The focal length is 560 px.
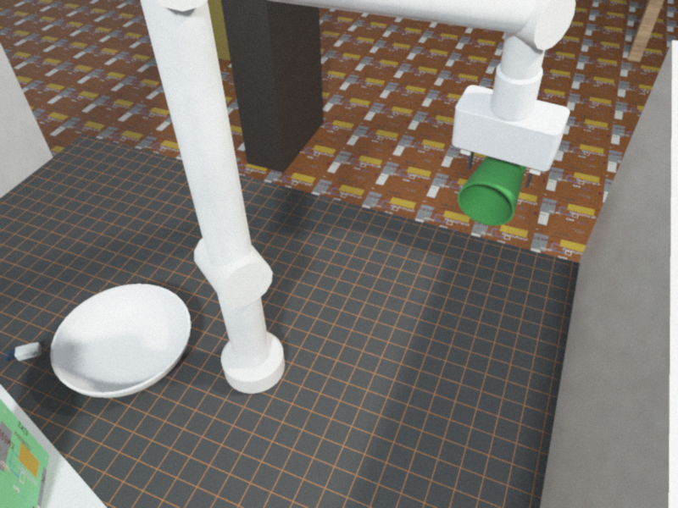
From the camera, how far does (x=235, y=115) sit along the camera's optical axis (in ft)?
8.375

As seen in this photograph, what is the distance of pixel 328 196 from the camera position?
84.34 inches

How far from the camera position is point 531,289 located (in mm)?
815

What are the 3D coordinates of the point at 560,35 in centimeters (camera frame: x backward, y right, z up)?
(-59.9, 23.7, 23.5)

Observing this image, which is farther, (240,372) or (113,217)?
(113,217)

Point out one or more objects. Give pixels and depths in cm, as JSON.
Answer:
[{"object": "bowl", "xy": [120, 340], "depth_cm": 75.5}, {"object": "cup", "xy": [489, 198], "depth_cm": 82.6}, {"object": "plug", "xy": [23, 352], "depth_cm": 73.3}]

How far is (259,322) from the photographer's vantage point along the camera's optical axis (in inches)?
25.20

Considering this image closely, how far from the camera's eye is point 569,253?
1909mm

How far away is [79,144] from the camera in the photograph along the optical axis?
1090mm

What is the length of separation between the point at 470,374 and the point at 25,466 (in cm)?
51.7

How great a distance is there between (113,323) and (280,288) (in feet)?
0.769

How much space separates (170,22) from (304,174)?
1.862m

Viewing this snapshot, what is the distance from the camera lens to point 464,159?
2.293 metres

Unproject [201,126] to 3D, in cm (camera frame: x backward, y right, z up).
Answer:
(-44.1, -10.9, 10.1)

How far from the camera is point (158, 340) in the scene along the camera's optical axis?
2.475ft

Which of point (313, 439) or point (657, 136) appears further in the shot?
point (313, 439)

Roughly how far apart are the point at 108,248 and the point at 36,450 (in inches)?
13.92

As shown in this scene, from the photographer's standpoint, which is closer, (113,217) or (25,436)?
(25,436)
